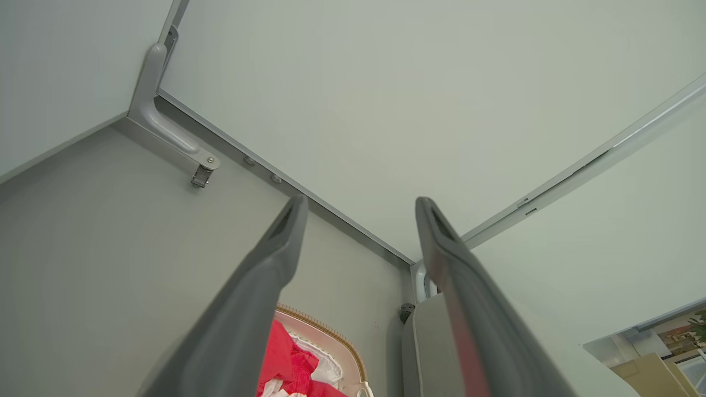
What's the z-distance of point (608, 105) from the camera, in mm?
600 millimetres
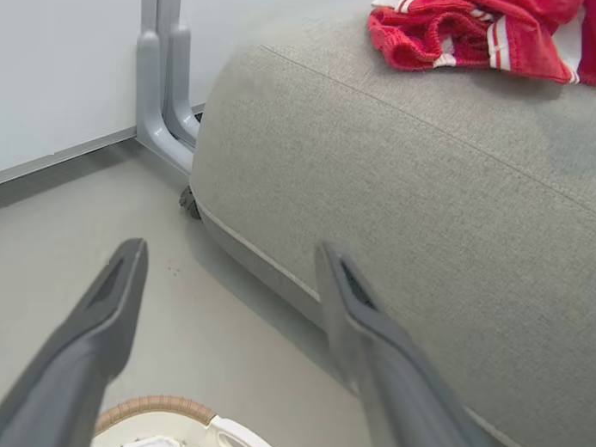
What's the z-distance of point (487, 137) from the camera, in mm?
361 millimetres
